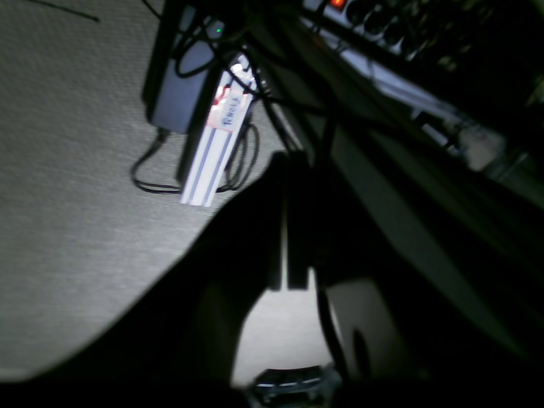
Can you see the white labelled bar? Format: JSON Answer: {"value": true}
